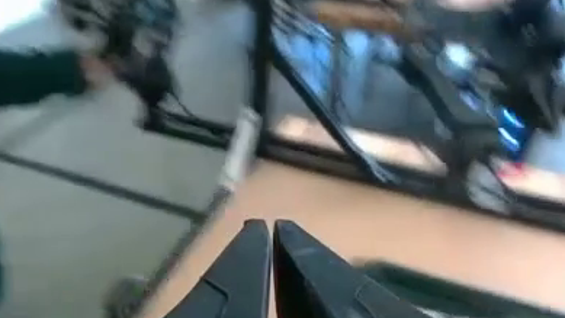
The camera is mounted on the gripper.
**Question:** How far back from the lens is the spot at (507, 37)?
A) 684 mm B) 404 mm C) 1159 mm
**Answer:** A

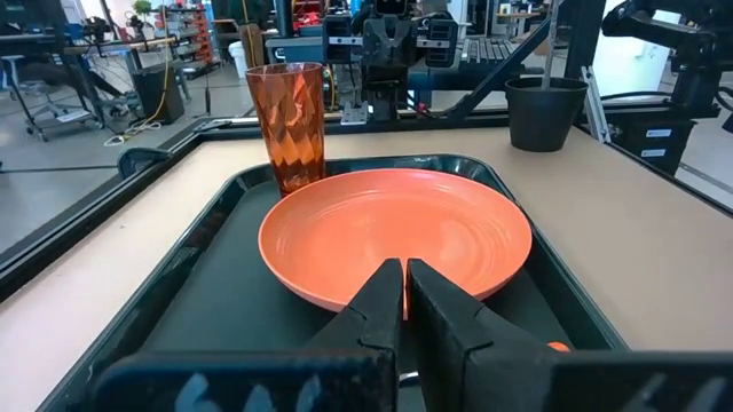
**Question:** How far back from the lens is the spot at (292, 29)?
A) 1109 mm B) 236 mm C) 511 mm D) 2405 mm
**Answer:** A

